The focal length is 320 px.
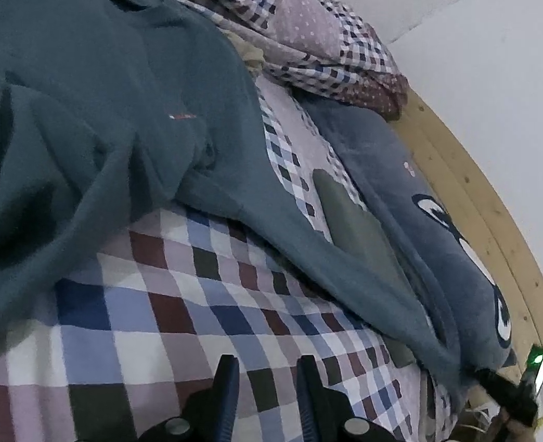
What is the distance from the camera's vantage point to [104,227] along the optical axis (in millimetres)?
137

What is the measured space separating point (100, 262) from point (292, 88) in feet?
3.325

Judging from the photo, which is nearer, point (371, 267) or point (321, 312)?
point (321, 312)

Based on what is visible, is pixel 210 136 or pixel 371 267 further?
pixel 371 267

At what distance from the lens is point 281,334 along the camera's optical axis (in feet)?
0.753

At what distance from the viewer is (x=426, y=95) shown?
47.34 inches

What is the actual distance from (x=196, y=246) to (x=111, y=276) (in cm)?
9.0

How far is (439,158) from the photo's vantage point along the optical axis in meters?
1.076

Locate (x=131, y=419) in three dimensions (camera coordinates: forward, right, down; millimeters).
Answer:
(100, -57, 76)

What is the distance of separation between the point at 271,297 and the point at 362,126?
2.892ft

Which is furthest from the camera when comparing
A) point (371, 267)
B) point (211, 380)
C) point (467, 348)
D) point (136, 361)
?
point (467, 348)

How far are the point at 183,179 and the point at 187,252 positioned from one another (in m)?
0.057

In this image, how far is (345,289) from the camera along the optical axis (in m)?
0.357

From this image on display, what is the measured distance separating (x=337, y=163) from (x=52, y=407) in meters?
0.885

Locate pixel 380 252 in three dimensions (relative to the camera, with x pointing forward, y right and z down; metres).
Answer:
(0.589, 0.210, 0.055)

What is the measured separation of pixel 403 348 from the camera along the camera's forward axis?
14.51 inches

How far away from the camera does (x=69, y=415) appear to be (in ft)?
0.272

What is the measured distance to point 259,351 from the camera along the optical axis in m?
0.189

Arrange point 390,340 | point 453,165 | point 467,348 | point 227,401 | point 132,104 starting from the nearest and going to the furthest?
point 227,401 < point 132,104 < point 390,340 < point 467,348 < point 453,165

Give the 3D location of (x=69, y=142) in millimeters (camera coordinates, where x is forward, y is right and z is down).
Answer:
(116, -85, -38)

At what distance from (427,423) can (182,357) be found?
0.442 metres

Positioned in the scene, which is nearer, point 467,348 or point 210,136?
point 210,136

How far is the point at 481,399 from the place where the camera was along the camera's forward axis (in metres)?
0.750
